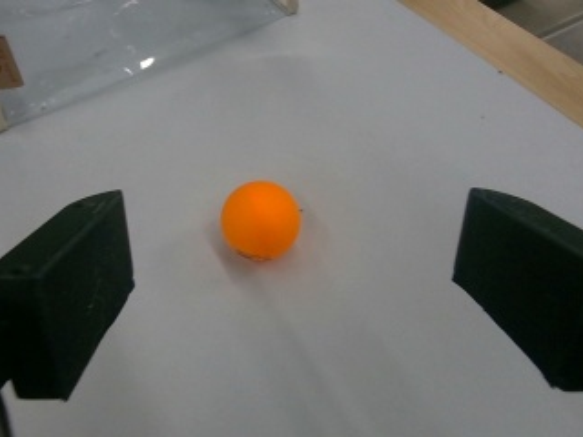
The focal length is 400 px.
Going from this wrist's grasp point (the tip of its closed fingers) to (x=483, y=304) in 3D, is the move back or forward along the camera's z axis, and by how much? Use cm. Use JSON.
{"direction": "back", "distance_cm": 1.8}

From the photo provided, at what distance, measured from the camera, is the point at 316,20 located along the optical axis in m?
0.330

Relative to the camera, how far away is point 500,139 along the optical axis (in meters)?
0.274

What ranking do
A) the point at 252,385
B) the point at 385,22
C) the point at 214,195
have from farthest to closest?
the point at 385,22 → the point at 214,195 → the point at 252,385

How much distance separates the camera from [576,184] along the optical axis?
258mm

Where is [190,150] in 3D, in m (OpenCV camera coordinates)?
(-0.064, -0.043, 0.248)

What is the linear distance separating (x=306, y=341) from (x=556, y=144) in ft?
0.714

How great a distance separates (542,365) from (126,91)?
0.278 m

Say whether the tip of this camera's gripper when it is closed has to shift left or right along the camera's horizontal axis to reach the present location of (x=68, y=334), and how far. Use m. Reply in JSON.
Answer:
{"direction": "left", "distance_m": 0.042}

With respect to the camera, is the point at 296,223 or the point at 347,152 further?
the point at 347,152

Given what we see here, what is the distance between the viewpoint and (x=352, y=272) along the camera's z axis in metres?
0.212

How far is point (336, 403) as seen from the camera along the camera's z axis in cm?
17.7

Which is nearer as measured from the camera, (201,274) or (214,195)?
(201,274)

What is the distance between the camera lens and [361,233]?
226mm

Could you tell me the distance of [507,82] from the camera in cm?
30.4

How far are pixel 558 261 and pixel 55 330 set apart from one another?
9.1cm

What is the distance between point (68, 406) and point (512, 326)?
17.5 cm

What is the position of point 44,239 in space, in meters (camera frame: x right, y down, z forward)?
(-0.047, 0.004, 0.072)

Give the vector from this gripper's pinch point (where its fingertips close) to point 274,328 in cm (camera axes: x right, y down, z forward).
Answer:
(-1.0, 4.7, 8.0)

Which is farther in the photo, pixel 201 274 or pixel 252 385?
pixel 201 274

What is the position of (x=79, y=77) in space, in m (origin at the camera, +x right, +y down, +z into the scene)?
(-0.153, -0.102, 0.275)

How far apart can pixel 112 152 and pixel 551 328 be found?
23.8 cm

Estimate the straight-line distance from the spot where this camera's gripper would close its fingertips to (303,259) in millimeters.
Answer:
103

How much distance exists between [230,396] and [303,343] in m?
0.041

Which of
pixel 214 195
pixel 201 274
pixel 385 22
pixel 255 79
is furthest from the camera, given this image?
pixel 385 22

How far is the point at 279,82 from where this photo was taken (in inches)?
11.30

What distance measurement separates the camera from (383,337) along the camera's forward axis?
19.5 centimetres
